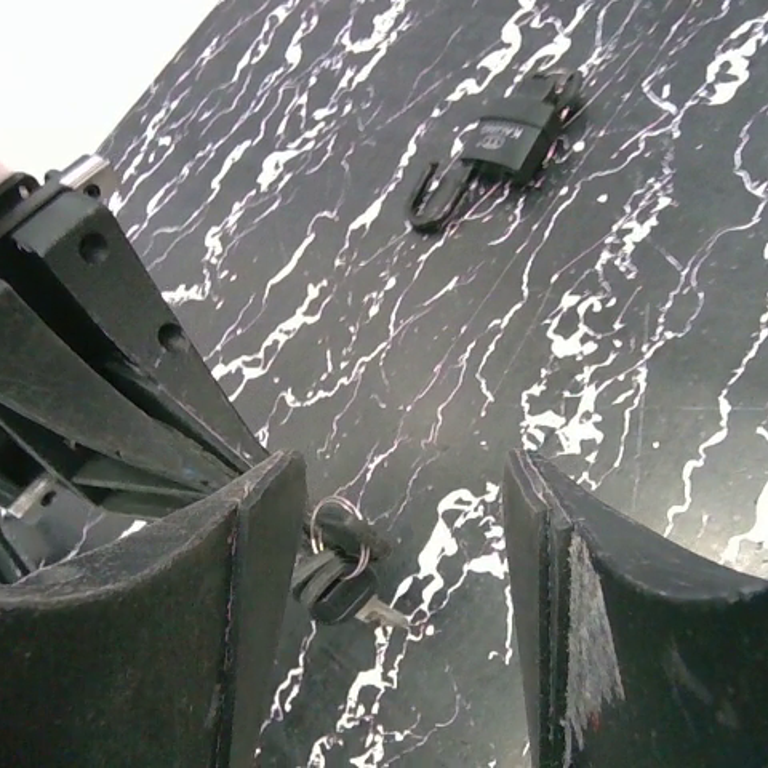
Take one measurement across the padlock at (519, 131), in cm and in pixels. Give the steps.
True span ≈ 14.8 cm
Edges: (423, 231), (577, 73)
Span in pixels = √((577 − 423)² + (231 − 73)²) = 221 px
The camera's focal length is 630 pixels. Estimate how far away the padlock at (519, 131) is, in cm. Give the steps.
Distance from the camera = focal length × true span / span in pixels = 630 × 14.8 / 221 = 42.2 cm
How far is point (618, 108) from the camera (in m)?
0.41
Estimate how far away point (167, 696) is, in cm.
6.8
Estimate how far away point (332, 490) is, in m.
0.38
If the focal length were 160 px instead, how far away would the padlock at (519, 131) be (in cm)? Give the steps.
Distance from the camera = focal length × true span / span in pixels = 160 × 14.8 / 221 = 10.7 cm
